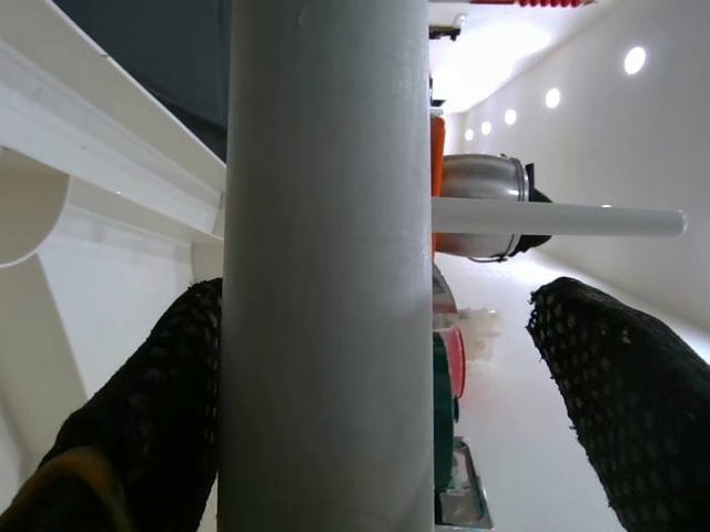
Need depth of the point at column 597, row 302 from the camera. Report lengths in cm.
Approx. 8.2 centimeters.
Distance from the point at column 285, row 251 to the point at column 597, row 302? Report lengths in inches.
Approx. 2.3 inches.
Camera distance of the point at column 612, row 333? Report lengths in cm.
Approx. 7.4 centimeters.
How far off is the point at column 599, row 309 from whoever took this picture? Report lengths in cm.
Approx. 8.0 centimeters.
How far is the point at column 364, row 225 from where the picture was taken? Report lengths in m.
Approx. 0.070 meters.
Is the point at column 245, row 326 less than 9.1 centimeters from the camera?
Yes.
